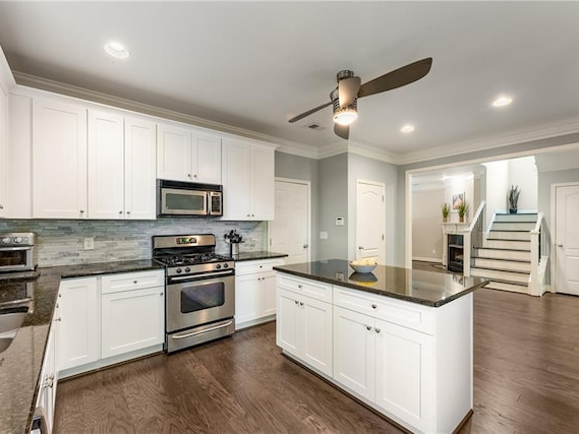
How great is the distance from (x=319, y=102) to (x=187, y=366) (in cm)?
300

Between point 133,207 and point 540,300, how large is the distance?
6415 millimetres

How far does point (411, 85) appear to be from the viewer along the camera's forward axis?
2.77 m

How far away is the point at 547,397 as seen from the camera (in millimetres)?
2212

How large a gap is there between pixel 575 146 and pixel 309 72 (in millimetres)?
3682

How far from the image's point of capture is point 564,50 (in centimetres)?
219

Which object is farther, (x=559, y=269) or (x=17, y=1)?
(x=559, y=269)

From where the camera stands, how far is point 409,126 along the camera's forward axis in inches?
154

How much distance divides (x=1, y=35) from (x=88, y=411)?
108 inches

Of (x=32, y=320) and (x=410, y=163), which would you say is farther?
(x=410, y=163)

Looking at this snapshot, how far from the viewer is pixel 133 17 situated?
6.07 feet

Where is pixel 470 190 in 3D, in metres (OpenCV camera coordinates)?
(4.87, -0.71, 7.70)

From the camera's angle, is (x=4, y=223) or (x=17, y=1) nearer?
(x=17, y=1)

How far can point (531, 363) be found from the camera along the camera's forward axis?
273 cm

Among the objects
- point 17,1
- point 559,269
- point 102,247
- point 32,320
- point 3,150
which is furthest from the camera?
point 559,269

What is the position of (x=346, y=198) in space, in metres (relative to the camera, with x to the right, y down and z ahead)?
(0.92, -0.30, 4.62)

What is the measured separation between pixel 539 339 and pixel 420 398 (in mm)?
2573

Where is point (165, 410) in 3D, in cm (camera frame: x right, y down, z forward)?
(-90, 141, 208)

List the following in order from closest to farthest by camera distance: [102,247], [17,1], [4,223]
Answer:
[17,1]
[4,223]
[102,247]

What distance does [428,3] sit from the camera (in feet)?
5.68

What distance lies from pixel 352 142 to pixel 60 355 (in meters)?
4.39

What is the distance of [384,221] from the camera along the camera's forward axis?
5.28 meters

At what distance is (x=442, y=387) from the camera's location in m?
1.72
